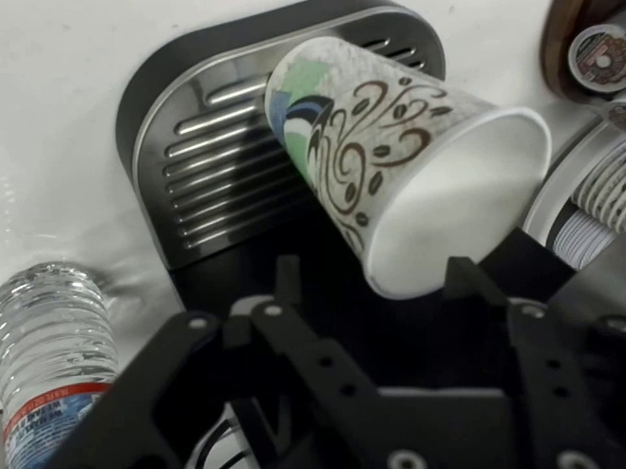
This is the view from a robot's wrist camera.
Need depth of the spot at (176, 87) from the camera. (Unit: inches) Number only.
8.6
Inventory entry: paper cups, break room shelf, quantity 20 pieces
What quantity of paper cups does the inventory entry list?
20 pieces
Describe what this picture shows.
A patterned paper cup lies tipped over on a metal drip tray, with black gripper fingers in front of it, a clear plastic bottle to the left, and stacked round items to the right on a white surface.
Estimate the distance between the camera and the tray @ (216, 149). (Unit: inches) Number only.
9.8
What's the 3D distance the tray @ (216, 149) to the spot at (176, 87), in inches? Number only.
1.6
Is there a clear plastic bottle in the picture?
Yes, there is.
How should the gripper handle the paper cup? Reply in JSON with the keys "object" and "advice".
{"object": "paper cup", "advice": "Grip it gently by the sides so the thin wall does not crush, then turn it upright before setting it down."}
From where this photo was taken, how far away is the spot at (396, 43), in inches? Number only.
10.4
